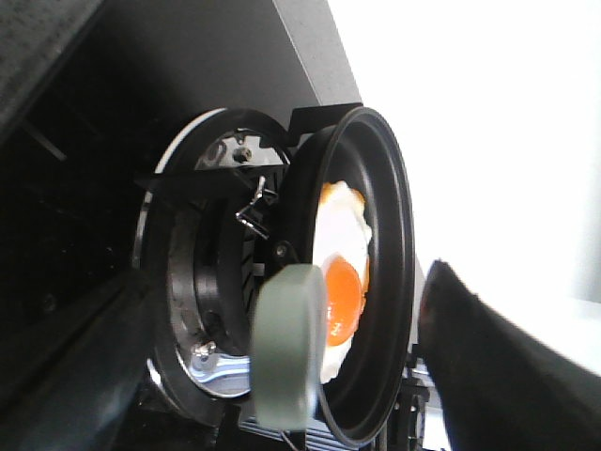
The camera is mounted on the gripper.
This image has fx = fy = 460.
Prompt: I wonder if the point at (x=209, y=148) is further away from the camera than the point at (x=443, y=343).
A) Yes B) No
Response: A

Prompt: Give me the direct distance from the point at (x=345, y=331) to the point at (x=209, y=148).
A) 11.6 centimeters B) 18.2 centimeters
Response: A

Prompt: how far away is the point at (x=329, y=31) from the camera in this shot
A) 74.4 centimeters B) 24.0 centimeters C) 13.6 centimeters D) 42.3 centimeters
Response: D

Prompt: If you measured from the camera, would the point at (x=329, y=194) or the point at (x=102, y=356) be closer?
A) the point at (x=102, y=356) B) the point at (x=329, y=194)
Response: A

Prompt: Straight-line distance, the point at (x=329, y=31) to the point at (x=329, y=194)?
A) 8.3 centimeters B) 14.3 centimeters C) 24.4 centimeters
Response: C

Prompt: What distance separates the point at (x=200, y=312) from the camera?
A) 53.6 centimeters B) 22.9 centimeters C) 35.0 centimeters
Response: B

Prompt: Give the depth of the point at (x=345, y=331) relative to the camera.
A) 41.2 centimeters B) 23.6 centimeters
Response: B

